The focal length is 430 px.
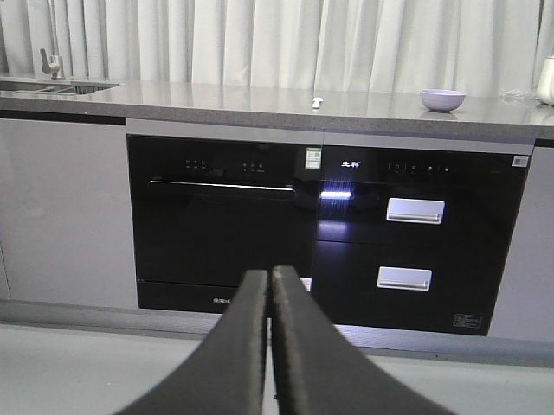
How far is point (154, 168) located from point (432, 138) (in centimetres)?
81.2

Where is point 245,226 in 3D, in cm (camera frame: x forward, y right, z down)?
(135.5, -6.1, 11.4)

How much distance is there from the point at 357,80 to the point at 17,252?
55.54 inches

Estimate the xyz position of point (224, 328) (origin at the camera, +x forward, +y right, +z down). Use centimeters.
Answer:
(8.7, -0.8, 2.8)

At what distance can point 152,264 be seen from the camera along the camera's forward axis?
1.423m

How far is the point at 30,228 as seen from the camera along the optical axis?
1.408 metres

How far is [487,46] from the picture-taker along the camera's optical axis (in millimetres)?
1690

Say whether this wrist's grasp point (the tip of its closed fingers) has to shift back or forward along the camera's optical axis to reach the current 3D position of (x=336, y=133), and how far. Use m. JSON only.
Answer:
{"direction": "forward", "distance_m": 1.114}

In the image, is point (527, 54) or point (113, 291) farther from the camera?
point (527, 54)

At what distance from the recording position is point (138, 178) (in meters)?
1.322

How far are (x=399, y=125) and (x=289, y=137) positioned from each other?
1.006 feet

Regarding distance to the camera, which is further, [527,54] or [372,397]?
[527,54]

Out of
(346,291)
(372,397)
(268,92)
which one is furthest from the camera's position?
(268,92)

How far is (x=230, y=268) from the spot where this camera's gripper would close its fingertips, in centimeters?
131.6

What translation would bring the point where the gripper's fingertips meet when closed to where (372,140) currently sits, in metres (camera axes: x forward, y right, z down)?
(1.113, 0.307, -0.171)

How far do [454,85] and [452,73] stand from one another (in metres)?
0.047

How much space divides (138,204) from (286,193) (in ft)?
1.530

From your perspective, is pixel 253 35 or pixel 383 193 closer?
pixel 383 193

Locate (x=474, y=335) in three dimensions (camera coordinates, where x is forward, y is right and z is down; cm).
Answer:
(143.6, 69.1, 48.1)

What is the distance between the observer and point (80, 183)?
1.339 metres

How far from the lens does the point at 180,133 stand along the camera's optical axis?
4.165 ft

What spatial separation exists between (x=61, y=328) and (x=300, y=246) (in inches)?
35.65

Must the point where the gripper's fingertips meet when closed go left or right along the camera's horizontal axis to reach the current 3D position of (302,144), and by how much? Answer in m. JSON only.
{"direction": "right", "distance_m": 0.109}

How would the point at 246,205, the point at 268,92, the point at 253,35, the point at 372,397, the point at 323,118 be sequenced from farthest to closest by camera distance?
1. the point at 253,35
2. the point at 268,92
3. the point at 246,205
4. the point at 323,118
5. the point at 372,397

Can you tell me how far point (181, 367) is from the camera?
0.072 meters

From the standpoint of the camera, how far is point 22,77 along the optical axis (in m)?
1.810

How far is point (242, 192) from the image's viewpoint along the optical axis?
4.274 ft
